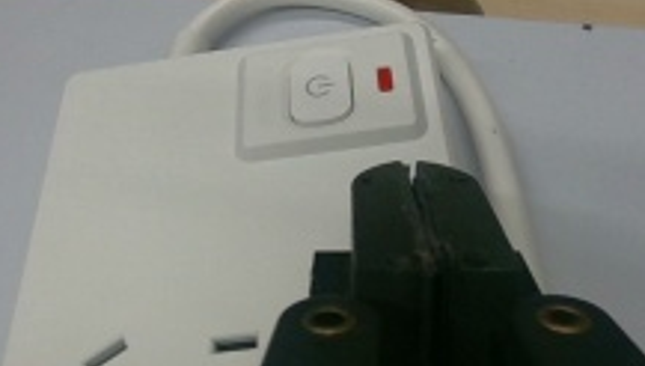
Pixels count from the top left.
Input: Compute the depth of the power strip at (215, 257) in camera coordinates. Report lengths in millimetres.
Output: Roughly 119 millimetres.
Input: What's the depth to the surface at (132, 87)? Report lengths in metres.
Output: Depth: 0.147 metres.
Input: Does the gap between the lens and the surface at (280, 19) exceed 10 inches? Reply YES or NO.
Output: NO
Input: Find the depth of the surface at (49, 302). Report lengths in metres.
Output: Depth: 0.121 metres.
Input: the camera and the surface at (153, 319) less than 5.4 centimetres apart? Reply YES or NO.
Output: NO
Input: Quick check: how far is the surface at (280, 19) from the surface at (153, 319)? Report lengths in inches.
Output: Approximately 3.9 inches.
